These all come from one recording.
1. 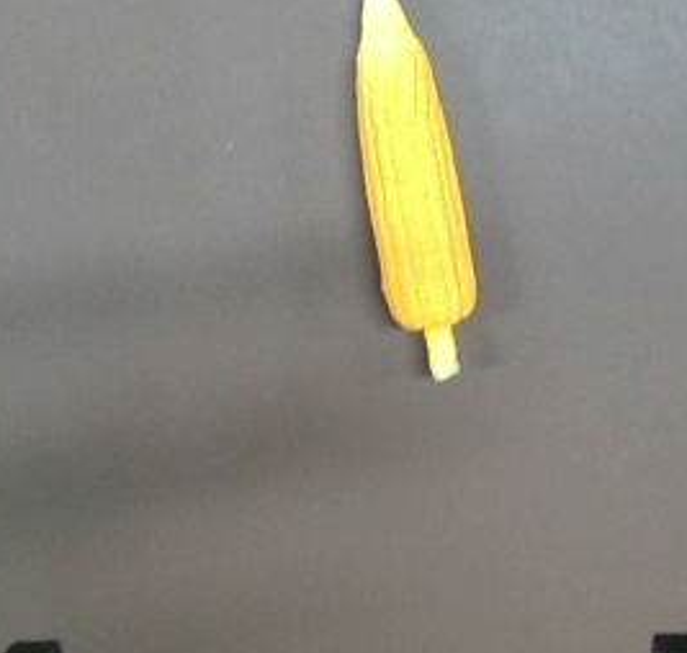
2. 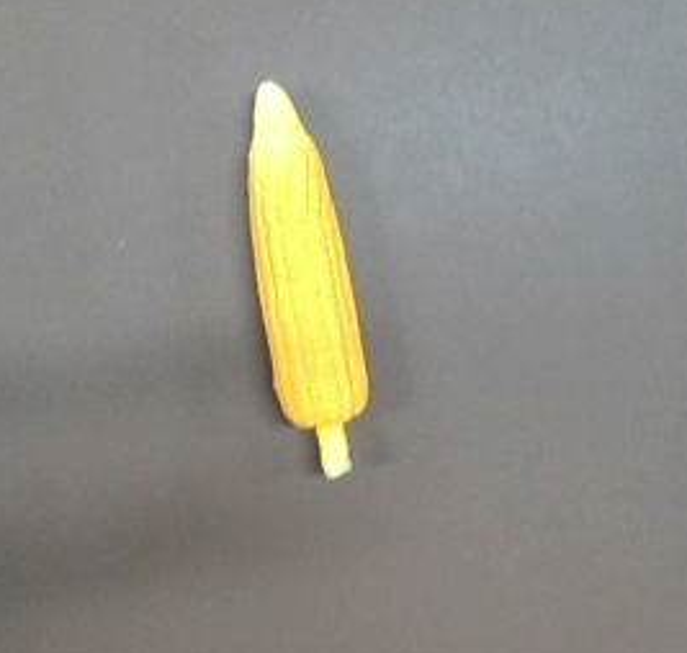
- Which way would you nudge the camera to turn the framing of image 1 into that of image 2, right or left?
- Right
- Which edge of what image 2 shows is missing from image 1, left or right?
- Right
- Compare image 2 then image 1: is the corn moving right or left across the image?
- Right
